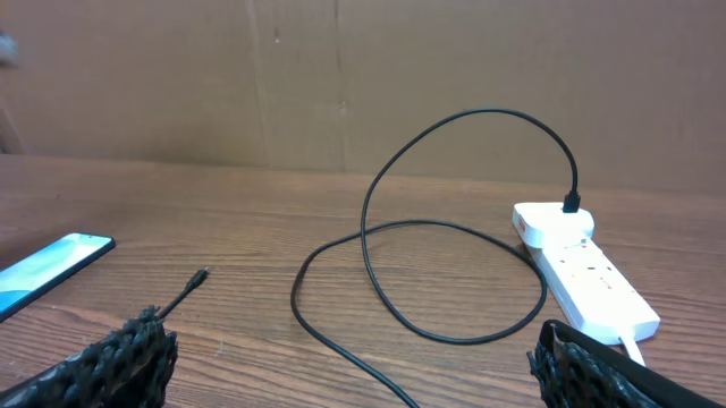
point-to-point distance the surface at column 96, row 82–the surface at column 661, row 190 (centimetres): 98.6
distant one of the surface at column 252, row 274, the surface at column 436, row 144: surface at column 436, row 144
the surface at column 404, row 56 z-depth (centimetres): 54.4
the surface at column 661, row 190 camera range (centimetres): 54.3
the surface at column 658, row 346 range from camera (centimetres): 29.9
